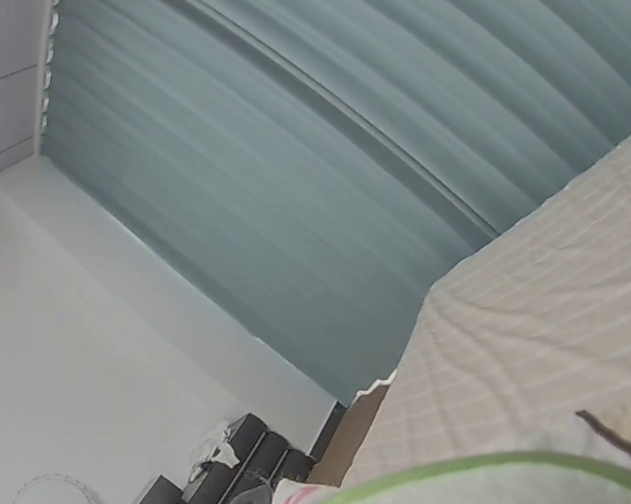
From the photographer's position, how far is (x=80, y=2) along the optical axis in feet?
6.238

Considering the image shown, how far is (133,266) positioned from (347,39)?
1.957 metres

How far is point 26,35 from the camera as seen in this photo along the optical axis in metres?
1.963

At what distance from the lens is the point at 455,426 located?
0.940 meters

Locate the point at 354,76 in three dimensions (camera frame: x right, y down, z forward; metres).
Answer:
(0.162, -0.693, 1.627)

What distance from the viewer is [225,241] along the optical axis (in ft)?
7.979

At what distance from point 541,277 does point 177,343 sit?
6.967ft

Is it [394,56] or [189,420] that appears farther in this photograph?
[189,420]

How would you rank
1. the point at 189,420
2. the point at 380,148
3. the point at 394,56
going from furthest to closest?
the point at 189,420
the point at 380,148
the point at 394,56

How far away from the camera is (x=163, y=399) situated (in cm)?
253.3

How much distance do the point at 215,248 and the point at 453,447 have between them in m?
1.907

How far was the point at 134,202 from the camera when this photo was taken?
2.591m

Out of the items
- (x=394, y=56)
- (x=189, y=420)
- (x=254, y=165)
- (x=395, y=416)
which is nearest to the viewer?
(x=395, y=416)

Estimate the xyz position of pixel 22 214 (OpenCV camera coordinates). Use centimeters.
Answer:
(-197.5, -27.7, 247.0)

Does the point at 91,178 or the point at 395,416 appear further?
the point at 91,178

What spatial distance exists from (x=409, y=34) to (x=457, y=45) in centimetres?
17.5

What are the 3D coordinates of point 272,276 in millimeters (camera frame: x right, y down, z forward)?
(-242, 141, 2415)

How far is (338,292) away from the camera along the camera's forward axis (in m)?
2.267

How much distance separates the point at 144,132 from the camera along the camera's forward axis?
2.229m

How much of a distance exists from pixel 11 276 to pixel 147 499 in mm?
1745

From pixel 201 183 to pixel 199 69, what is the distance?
2.062ft

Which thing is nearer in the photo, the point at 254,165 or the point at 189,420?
the point at 254,165

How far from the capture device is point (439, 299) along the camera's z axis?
162.6 centimetres
